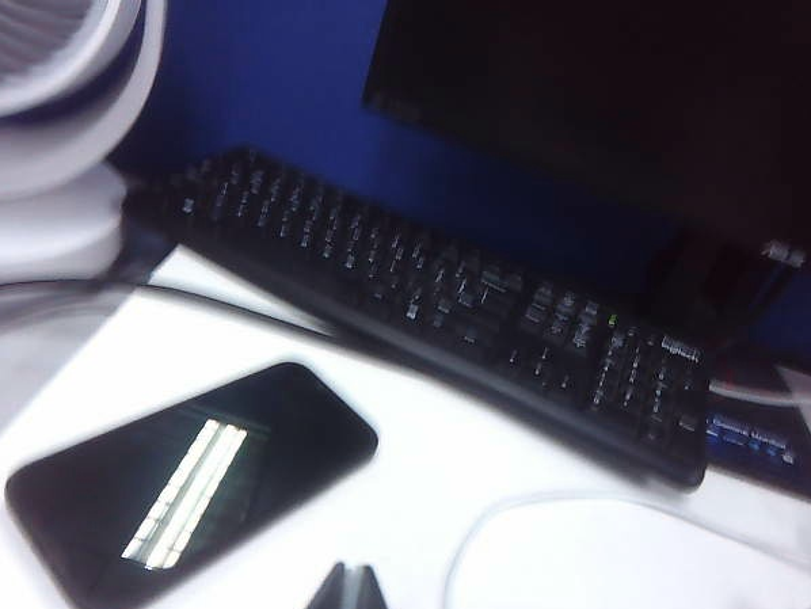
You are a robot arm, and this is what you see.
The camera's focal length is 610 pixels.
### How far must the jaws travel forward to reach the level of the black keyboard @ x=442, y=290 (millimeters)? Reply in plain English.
Measured along the approach axis, the fingertips are short of the black keyboard @ x=442, y=290 by 346 mm.

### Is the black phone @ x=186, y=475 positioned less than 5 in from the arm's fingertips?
No.

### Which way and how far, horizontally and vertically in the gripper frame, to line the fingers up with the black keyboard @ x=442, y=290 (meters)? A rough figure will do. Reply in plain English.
In the tool frame, pointing the fingers straight at the black keyboard @ x=442, y=290 calls for a shift of 0.03 m to the right and 0.12 m down.

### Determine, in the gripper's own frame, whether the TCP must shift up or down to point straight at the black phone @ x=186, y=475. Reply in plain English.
To aim directly at the black phone @ x=186, y=475, the end effector must shift, in its own frame, down.

